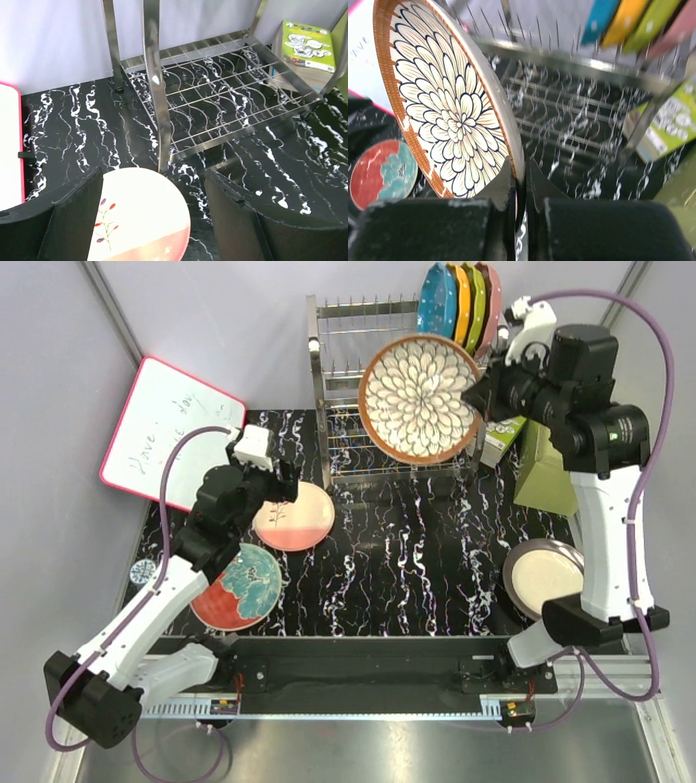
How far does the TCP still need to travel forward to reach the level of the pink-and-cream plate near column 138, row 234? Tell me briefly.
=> Looks like 6.4cm.
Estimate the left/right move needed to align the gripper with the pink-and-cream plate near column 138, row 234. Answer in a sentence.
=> It's 3.1cm left.
